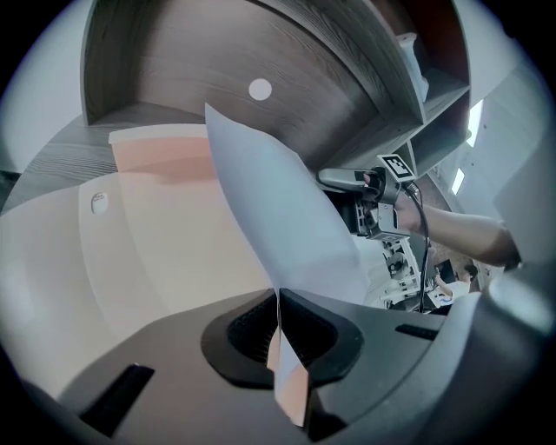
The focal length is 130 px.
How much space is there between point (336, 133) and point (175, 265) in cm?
47.6

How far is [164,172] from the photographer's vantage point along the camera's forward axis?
0.13 meters

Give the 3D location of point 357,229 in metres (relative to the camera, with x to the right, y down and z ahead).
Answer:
(0.154, 0.011, 0.229)

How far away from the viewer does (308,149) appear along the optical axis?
0.38 meters

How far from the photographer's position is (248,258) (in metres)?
0.15

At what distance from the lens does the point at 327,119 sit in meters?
0.29

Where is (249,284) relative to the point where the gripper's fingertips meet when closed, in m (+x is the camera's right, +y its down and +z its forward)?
(-0.039, 0.016, 0.031)

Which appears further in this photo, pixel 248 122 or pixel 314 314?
pixel 248 122

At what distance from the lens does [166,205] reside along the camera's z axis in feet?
0.40

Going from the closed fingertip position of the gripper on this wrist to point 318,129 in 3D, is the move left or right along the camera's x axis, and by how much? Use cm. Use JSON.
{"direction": "right", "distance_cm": 11.0}

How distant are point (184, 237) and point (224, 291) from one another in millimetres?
70

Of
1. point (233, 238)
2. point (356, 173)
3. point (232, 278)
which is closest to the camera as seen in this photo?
point (232, 278)

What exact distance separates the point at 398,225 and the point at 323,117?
32.2cm

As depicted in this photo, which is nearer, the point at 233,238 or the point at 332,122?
the point at 233,238

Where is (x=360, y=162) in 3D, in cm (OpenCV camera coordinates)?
(23.9, -17.9, 32.1)

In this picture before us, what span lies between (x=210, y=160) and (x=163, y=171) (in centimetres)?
7.3

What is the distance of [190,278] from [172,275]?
1.7 centimetres

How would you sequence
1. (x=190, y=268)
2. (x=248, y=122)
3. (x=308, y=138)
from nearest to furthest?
(x=190, y=268), (x=248, y=122), (x=308, y=138)

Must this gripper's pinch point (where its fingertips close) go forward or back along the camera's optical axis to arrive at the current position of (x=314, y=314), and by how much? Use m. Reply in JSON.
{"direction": "back", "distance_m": 0.047}

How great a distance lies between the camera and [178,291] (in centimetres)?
9.5

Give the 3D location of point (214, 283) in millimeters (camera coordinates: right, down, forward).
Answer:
(-63, 60, 118)

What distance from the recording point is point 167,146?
0.11 meters

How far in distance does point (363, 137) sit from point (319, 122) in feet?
0.47

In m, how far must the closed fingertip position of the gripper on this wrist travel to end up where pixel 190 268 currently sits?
0.09

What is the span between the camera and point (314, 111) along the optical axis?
27.2cm

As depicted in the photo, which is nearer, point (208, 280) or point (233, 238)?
point (208, 280)

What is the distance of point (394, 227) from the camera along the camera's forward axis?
6.81 inches
